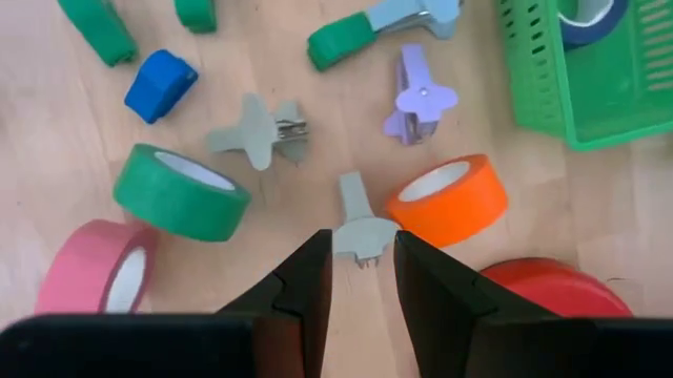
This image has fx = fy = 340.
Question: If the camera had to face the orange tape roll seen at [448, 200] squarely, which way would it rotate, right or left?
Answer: right

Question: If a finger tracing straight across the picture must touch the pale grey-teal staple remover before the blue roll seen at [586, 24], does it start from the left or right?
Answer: left

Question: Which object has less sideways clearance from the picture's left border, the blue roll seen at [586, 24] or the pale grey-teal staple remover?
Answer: the pale grey-teal staple remover

